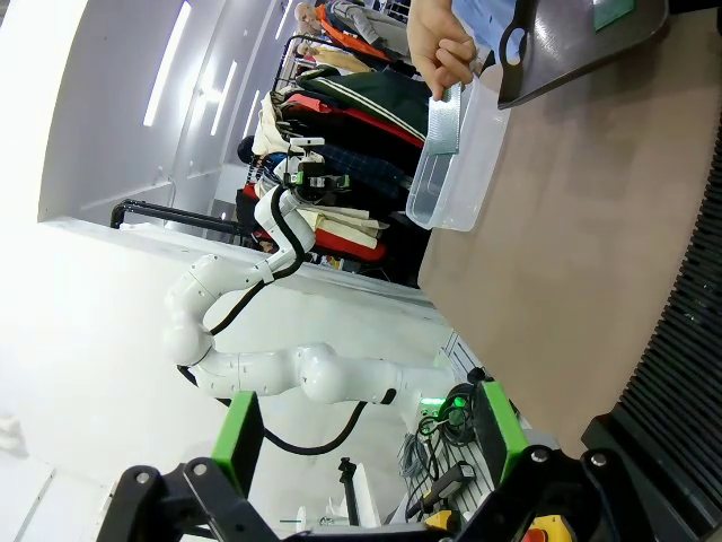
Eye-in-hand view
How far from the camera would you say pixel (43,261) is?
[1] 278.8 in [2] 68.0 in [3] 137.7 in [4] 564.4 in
2
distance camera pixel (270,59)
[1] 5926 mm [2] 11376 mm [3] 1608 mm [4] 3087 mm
1
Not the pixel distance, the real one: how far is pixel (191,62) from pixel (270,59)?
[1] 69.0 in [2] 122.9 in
2
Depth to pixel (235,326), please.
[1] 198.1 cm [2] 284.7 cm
1
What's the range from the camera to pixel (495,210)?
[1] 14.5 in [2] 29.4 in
2
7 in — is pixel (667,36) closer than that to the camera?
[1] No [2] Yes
1
